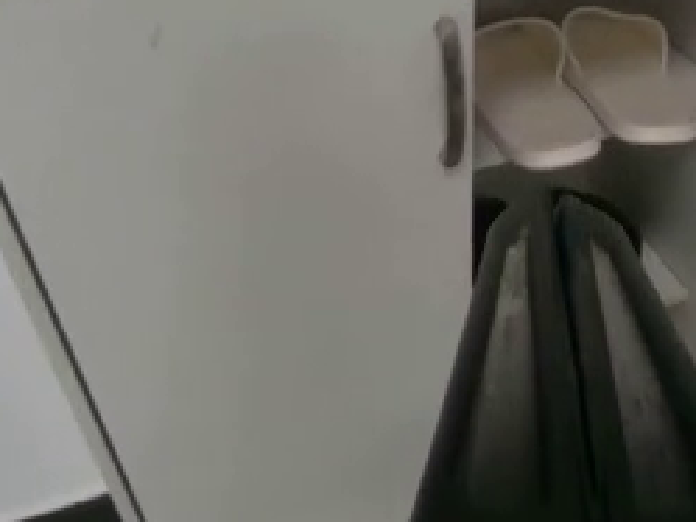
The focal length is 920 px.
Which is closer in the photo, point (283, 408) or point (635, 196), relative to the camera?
point (283, 408)

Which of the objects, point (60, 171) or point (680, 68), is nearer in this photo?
point (60, 171)

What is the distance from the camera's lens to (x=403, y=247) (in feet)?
1.67

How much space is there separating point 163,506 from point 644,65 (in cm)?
43.0

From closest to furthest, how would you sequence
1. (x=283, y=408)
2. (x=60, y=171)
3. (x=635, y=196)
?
(x=60, y=171)
(x=283, y=408)
(x=635, y=196)

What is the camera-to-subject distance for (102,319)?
475mm

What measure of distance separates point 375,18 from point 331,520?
1.230 ft

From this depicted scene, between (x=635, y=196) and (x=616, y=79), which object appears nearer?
(x=616, y=79)

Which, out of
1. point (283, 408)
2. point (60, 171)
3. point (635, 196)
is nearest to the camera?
point (60, 171)

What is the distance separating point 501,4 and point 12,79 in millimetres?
456

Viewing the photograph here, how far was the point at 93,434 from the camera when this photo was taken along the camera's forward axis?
518mm

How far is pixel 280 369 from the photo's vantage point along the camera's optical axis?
1.766 feet

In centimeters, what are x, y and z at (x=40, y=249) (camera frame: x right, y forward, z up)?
(-13.7, 43.9, 0.5)

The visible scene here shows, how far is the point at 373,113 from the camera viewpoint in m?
0.45

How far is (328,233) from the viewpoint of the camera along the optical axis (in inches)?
19.13

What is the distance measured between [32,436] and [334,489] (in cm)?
37.2

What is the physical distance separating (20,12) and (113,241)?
0.12 m

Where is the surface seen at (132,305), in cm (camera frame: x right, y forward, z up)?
(-10.5, 47.5, -2.2)

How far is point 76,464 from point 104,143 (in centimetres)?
57.4

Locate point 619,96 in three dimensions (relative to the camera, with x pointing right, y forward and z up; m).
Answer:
(0.181, 0.598, 0.111)

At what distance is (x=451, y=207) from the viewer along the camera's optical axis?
1.648 ft

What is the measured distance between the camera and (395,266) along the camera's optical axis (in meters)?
0.52

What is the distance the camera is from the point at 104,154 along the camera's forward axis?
0.42 meters
